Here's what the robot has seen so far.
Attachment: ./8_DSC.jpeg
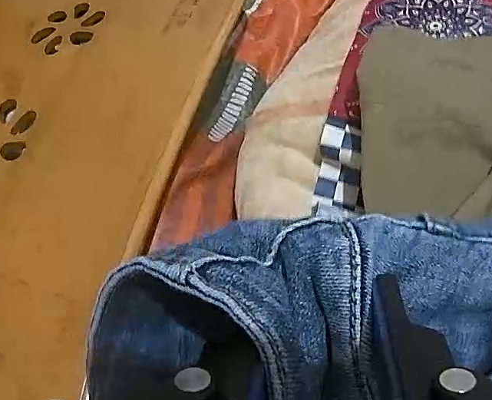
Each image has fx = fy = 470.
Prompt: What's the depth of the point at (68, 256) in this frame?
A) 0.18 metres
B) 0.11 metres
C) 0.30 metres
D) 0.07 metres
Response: C)

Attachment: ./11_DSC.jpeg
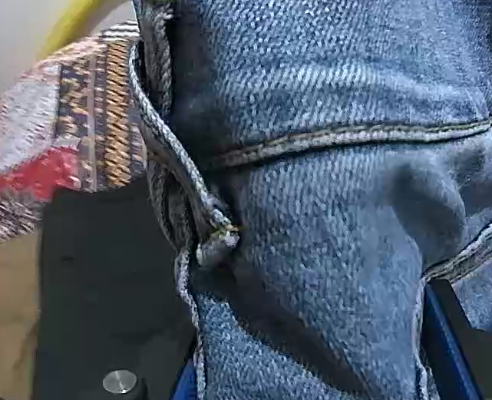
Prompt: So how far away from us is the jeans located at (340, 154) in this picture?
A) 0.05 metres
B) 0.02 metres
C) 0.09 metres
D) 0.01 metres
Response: C)

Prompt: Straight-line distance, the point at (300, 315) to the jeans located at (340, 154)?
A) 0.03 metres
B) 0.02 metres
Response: A)

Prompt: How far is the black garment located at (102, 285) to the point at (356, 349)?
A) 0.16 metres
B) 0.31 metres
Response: B)

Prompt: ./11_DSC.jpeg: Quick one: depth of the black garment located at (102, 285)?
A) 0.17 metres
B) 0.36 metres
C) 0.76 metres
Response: B)

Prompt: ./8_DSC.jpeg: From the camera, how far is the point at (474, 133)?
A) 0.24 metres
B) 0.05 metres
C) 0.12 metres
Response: A)

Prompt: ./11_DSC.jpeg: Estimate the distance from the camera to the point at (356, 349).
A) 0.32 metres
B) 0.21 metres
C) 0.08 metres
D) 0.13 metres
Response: C)

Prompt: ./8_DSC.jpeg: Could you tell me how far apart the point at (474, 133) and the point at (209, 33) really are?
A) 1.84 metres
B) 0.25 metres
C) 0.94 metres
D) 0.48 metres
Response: B)

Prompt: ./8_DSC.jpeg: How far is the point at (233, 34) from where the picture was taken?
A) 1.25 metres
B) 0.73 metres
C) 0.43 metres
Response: C)

